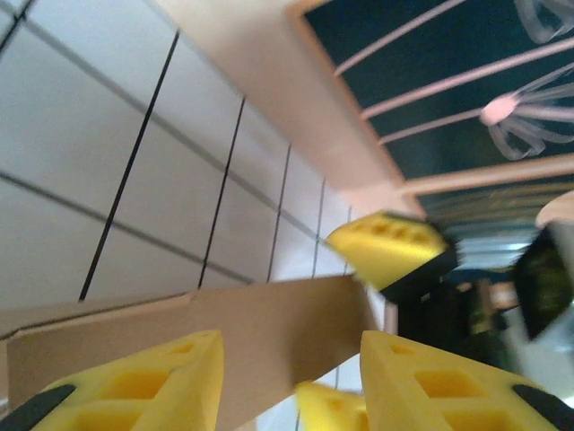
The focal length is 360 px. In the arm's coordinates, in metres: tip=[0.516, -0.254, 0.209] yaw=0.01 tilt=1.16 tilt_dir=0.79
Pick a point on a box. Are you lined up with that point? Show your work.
Box: at (290, 331)
Going straight down, the gripper lands at: (165, 337)
Error right in the image ≈ 0.065 m
Error up in the image ≈ -0.002 m
Image right, in the arm's axes = (cos(yaw), sin(yaw)) = (cos(0.01), sin(0.01)) = (1.000, 0.010)
Image up, in the arm's axes = (-sin(yaw), cos(yaw)) = (-0.010, 1.000)
Move = error right × image right + error up × image up = 0.065 × (1.000, 0.010) + (-0.002) × (-0.010, 1.000) = (0.065, -0.001) m
New position = tip + move = (0.516, -0.254) + (0.065, -0.001) = (0.581, -0.255) m
Length of the move = √(0.065² + (-0.001)²) = 0.065 m
Lined up (within 0.02 m)? 0.065 ≥ 0.02, so no
